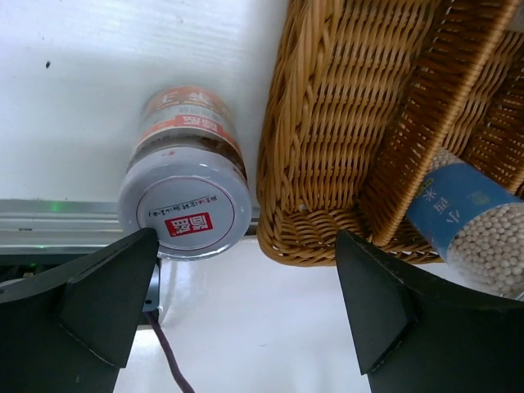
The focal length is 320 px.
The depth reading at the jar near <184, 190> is 140 millimeters.
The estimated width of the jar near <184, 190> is 52 millimeters.
